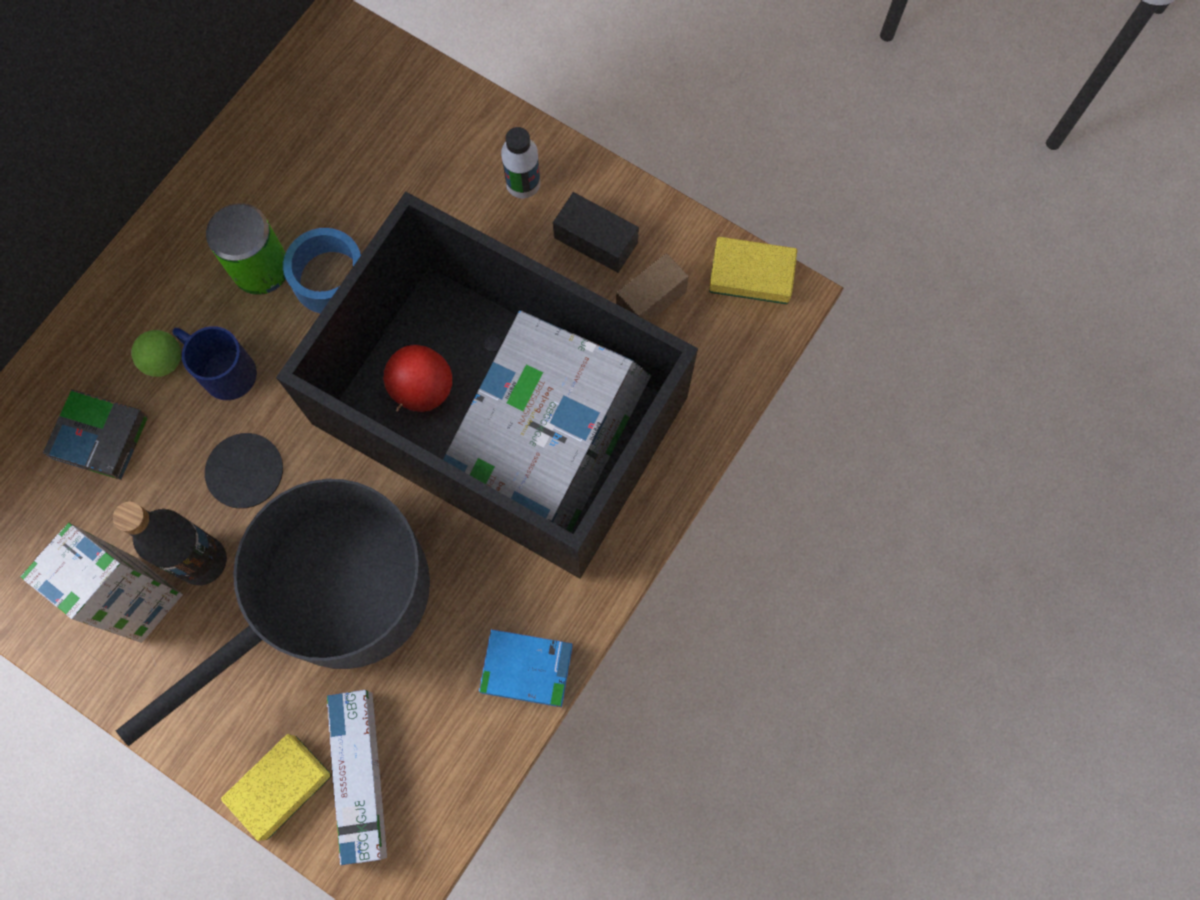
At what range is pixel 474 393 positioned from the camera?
1.479m

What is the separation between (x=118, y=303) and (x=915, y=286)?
1.365 metres

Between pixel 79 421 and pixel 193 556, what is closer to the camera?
pixel 193 556

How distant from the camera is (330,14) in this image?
1.633 m

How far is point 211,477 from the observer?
4.751 feet

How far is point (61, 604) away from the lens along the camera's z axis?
47.84 inches

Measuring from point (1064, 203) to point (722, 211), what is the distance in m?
0.636

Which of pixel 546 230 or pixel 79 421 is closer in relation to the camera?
pixel 79 421

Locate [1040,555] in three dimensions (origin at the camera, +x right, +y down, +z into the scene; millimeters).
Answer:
(751, 180, 2054)

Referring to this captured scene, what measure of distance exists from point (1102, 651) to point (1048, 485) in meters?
0.292

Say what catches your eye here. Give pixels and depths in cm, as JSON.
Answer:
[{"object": "mug", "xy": [215, 359], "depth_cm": 149.0}, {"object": "pot", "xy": [316, 586], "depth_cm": 141.1}]

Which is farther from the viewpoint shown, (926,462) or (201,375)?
(926,462)

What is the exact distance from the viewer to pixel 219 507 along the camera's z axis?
1442 mm

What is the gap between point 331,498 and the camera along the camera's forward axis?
4.578 feet

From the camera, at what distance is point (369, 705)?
4.433 feet

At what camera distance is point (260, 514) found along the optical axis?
4.342 feet

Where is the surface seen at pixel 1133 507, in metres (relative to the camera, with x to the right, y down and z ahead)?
(0.920, 0.099, 2.078)

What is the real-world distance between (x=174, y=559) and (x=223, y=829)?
0.822 m
